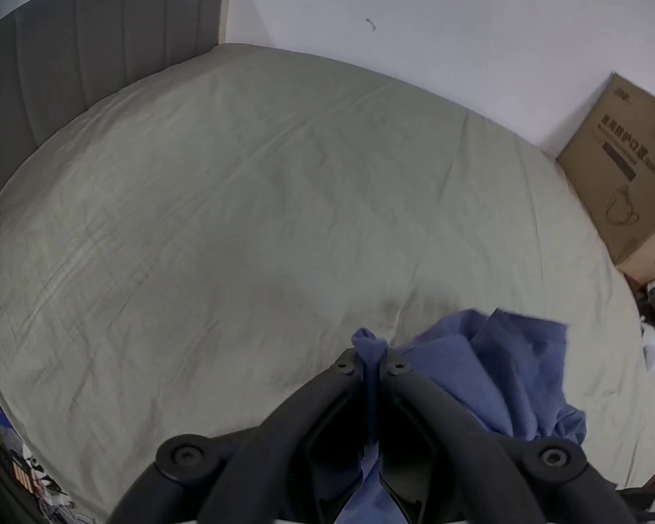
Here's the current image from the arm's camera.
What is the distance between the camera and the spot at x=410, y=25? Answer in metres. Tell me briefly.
Depth: 0.587 metres.

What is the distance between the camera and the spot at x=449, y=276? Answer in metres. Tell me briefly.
Depth: 0.300 metres.

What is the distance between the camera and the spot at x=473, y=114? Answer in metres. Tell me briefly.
Depth: 0.707 metres.

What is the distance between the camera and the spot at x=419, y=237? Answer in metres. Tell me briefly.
Depth: 0.326 metres.

